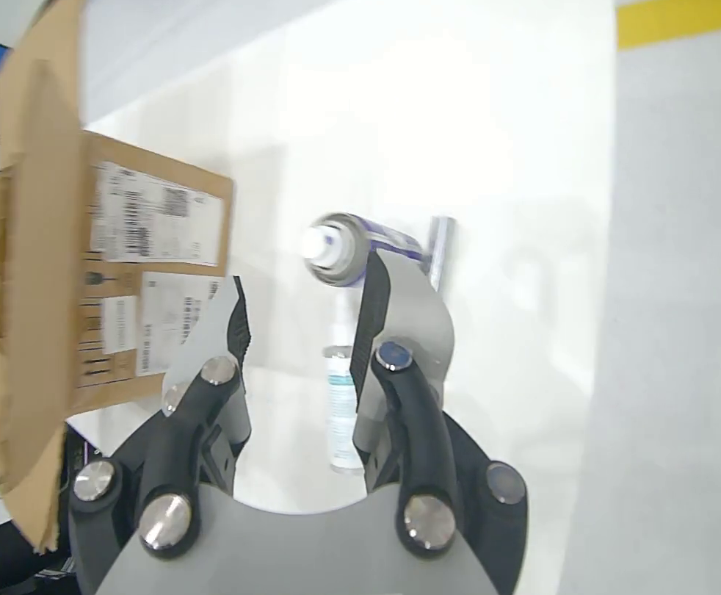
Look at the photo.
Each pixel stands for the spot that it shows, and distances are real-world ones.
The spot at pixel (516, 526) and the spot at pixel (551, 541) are 0.22 meters apart.
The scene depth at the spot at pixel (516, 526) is 0.07 meters.
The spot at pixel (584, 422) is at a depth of 0.23 meters.
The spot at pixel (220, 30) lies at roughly 1.32 meters from the camera.
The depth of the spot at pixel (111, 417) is 0.54 meters.
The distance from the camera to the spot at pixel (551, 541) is 0.24 meters.
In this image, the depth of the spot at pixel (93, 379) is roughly 0.28 meters.
